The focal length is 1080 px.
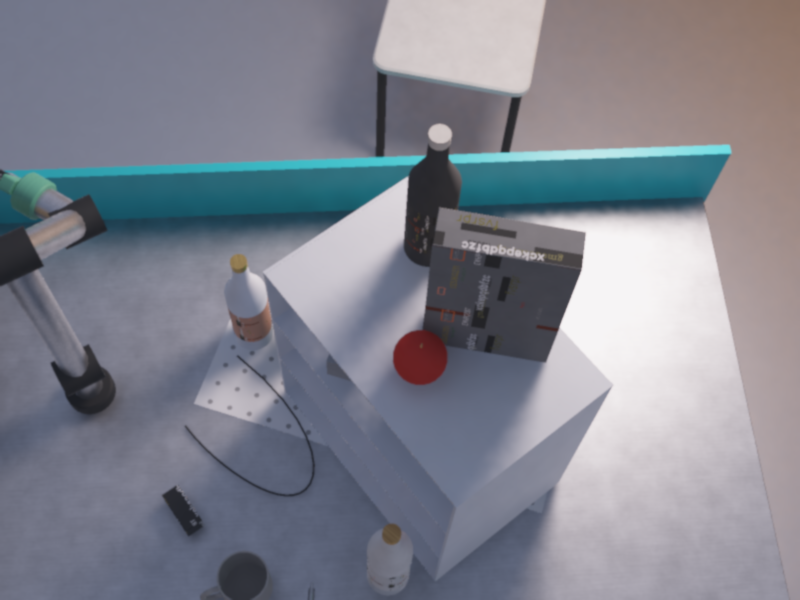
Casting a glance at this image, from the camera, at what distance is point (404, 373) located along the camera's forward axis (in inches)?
60.45

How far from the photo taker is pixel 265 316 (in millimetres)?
2040

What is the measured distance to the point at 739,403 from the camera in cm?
211.9

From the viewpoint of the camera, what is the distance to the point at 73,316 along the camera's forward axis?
7.079 feet

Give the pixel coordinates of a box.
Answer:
(500, 283)

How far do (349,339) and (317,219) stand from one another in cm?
70.9

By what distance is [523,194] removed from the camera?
2.27 meters

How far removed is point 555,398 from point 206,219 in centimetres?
98.5

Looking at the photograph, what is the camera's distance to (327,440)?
205.2cm

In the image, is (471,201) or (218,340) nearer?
(218,340)

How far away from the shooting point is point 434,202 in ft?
4.92

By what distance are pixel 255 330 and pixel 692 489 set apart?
0.88 meters

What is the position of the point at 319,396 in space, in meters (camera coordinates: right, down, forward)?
(-0.143, 0.171, 1.917)

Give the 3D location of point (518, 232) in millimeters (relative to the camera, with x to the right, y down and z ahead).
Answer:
(149, -85, 1357)

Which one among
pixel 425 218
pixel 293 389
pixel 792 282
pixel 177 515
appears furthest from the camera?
pixel 792 282

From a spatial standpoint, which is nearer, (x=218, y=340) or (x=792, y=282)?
(x=218, y=340)

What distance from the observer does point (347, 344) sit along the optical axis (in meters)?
1.61

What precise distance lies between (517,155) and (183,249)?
2.329ft
